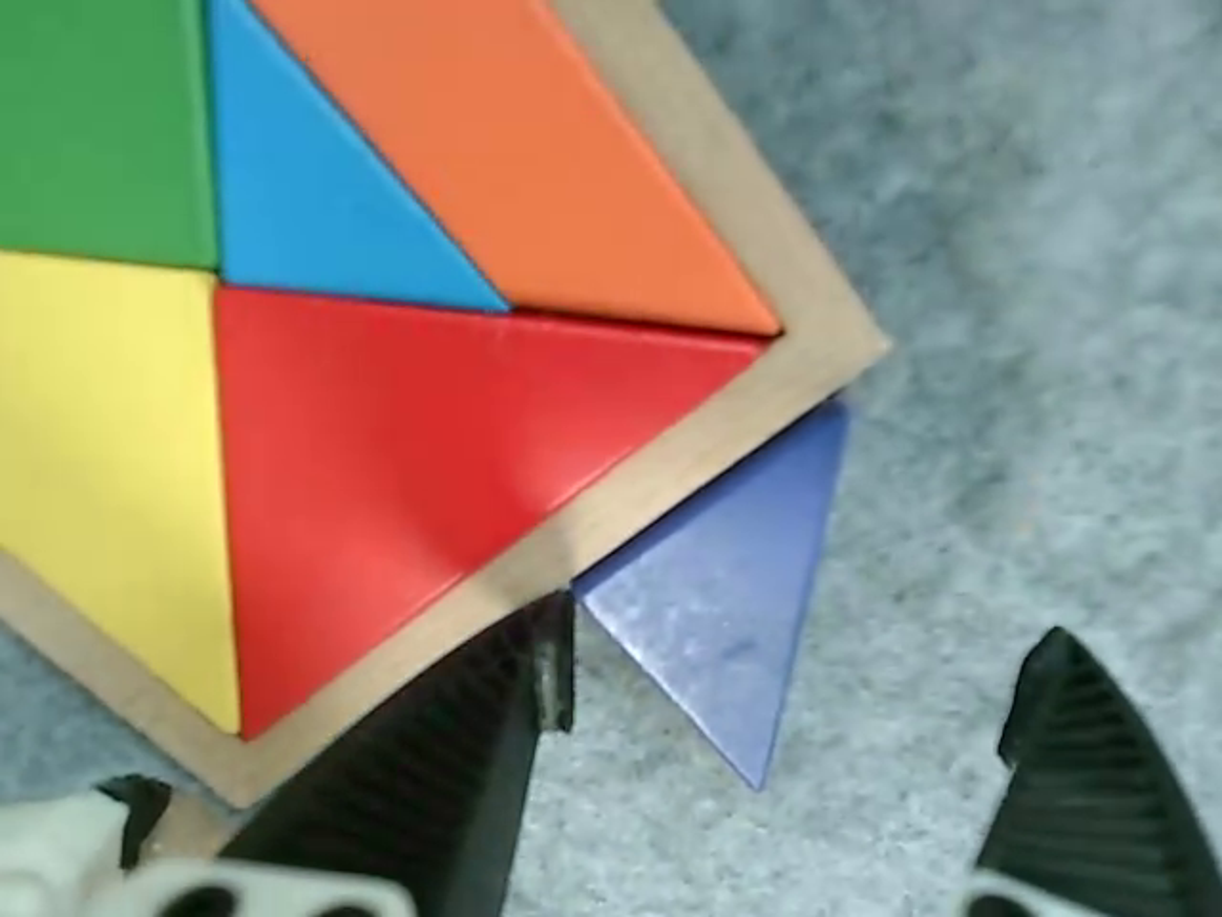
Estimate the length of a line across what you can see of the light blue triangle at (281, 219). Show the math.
Actual size: about 2.4 cm
Edges: (220, 273), (369, 144)
Size in the image = sqrt((369 - 220)^2 + (273 - 144)^2) = 197 px
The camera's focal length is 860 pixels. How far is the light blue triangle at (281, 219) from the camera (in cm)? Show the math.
Depth = focal length * actual size / size in the image = 860 * 2.4 / 197 = 10.5 cm
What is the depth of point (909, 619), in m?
0.14
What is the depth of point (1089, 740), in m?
0.09
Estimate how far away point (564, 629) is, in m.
0.11
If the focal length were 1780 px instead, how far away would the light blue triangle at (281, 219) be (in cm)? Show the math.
Depth = focal length * actual size / size in the image = 1780 * 2.4 / 197 = 21.7 cm
